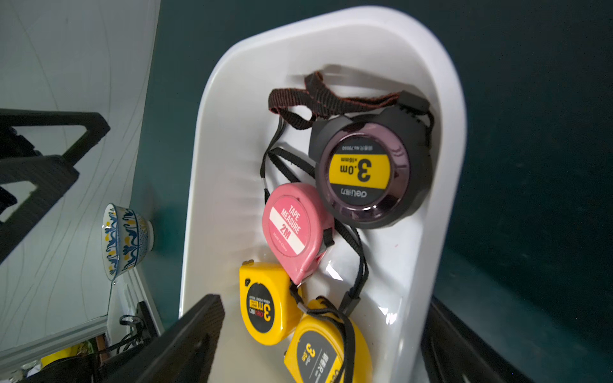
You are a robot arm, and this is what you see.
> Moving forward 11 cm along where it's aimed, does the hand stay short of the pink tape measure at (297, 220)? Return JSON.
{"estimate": false}
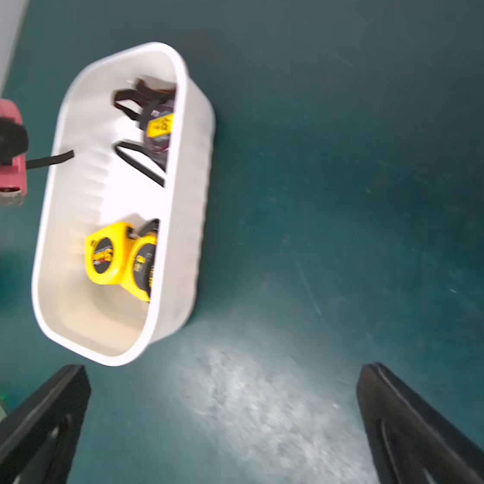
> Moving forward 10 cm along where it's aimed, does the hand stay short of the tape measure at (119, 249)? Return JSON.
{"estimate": true}
